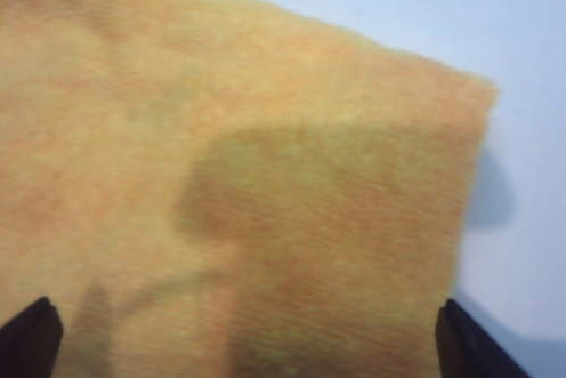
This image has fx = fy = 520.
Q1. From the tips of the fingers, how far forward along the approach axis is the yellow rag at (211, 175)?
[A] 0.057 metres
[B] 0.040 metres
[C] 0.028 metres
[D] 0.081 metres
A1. [B] 0.040 metres

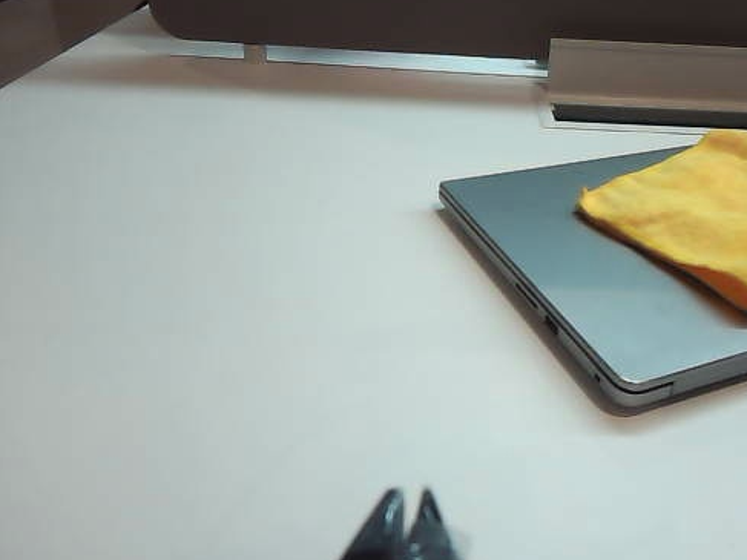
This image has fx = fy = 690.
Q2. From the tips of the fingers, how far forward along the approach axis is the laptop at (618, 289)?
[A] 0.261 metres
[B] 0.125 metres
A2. [A] 0.261 metres

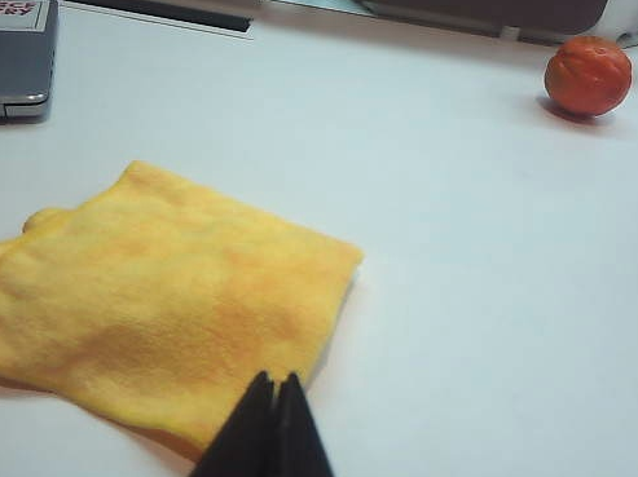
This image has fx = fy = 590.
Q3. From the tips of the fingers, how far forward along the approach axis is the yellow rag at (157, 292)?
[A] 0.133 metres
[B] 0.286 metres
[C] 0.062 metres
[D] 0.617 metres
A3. [A] 0.133 metres

